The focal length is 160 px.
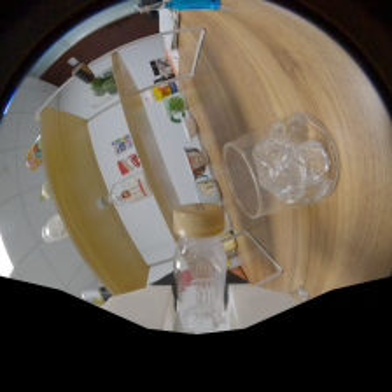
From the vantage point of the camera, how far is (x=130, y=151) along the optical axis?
186.7 centimetres

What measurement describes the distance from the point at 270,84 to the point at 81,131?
40.4 centimetres

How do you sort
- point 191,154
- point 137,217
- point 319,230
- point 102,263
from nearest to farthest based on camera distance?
point 319,230
point 102,263
point 191,154
point 137,217

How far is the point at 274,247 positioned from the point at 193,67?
447 millimetres

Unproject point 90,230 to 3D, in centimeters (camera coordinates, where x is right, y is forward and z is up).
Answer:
(-20.1, 23.5, -6.3)

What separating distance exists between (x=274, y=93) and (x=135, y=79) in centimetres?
239.8

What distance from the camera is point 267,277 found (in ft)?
1.18

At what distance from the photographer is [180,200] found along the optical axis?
2.10m

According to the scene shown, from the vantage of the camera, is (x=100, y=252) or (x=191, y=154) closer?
(x=100, y=252)

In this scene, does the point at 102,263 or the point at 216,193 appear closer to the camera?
the point at 102,263

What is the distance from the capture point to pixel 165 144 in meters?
1.90

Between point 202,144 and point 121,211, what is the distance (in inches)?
73.61

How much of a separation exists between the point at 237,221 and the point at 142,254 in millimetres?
1947

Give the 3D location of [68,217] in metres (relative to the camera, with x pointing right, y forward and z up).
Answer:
(-0.210, 0.185, -0.034)

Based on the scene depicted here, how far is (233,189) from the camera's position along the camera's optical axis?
0.474ft

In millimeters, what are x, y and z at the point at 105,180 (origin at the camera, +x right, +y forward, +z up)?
(-1295, 1919, 229)

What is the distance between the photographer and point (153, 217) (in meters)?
2.12

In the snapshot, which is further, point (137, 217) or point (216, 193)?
point (137, 217)

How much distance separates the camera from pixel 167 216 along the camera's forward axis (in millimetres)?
187

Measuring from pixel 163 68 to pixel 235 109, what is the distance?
1.816 ft

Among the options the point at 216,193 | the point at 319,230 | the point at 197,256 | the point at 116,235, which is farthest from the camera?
the point at 216,193

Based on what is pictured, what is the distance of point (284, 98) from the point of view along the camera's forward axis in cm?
10.6

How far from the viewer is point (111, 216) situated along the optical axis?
334mm
